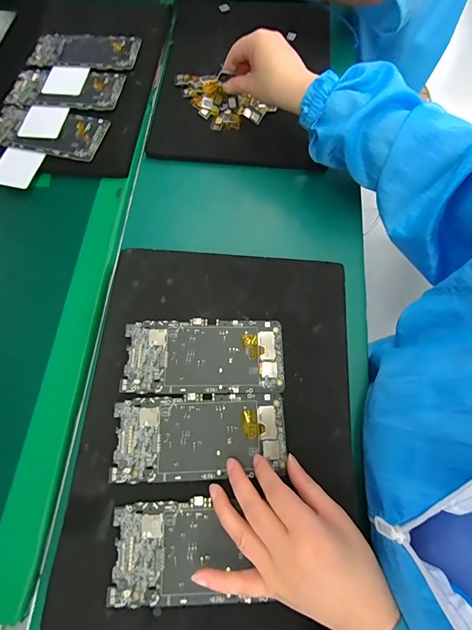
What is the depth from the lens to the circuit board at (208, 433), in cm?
30.9
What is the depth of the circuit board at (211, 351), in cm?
33.5
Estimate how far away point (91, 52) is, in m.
0.502
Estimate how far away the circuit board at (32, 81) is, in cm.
47.7
